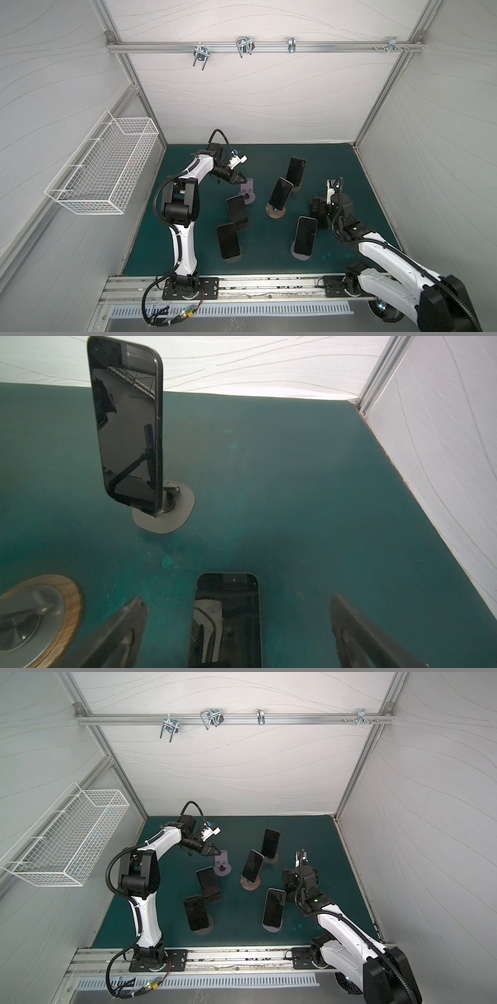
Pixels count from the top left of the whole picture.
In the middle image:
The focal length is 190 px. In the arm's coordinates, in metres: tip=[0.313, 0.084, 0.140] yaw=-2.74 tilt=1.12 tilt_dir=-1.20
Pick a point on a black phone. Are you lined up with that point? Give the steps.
Black phone: at (129, 423)
Going straight down, the gripper lands at: (228, 630)
Gap right in the picture ≈ -0.098 m
Gap up in the picture ≈ 0.145 m
Picture right, in the arm's axes = (cos(yaw), sin(yaw)) = (cos(-2.74), sin(-2.74)) = (-0.920, -0.391)
Picture up, in the arm's axes = (-sin(yaw), cos(yaw)) = (0.391, -0.920)
Move = gap right × picture right + gap up × picture up = -0.098 × (-0.920, -0.391) + 0.145 × (0.391, -0.920) = (0.147, -0.095) m
Goal = tip + move = (0.313, 0.084) + (0.147, -0.095) = (0.460, -0.011) m
Length of the move = √(0.147² + (-0.095)²) = 0.175 m
Lined up (within 0.02 m)? 0.175 ≥ 0.02, so no
